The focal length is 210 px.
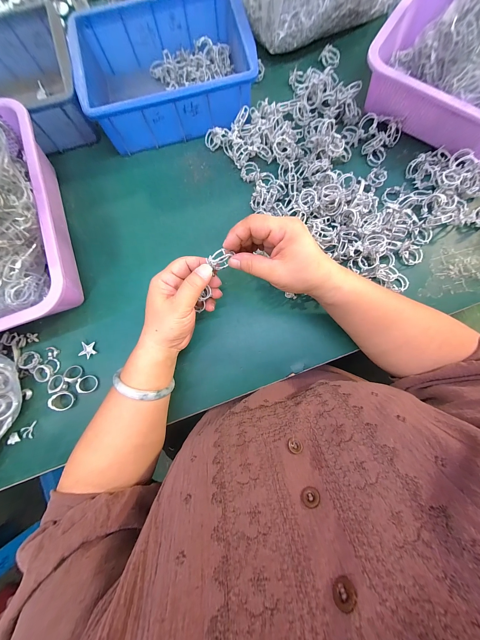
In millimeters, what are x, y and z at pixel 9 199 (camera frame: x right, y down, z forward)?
(-240, -125, 221)

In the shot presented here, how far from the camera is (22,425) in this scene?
0.961 ft

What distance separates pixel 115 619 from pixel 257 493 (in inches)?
3.94

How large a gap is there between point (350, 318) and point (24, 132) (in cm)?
46.1

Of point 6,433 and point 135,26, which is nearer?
point 6,433

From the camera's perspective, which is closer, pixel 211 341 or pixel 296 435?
pixel 296 435

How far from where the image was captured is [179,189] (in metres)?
0.344

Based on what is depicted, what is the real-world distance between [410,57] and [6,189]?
55.7 cm

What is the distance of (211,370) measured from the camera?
29.9cm

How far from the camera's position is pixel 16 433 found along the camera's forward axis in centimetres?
28.7

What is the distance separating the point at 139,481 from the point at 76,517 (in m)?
0.060

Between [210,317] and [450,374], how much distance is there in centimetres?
27.6

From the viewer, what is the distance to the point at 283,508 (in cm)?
15.2

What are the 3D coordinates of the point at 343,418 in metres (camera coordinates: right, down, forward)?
(0.092, 0.087, 0.189)

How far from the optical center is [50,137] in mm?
330

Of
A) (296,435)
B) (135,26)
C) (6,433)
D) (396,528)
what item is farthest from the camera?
(135,26)

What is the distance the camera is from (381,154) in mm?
328

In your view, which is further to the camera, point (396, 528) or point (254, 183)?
point (254, 183)

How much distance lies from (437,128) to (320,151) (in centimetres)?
17.1

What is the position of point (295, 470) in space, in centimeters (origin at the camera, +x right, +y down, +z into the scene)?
(4.5, 12.1, 17.1)

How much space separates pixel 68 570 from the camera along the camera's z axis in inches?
6.36

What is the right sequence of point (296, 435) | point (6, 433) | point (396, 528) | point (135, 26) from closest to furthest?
point (396, 528) → point (296, 435) → point (6, 433) → point (135, 26)

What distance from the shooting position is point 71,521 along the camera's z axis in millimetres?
187
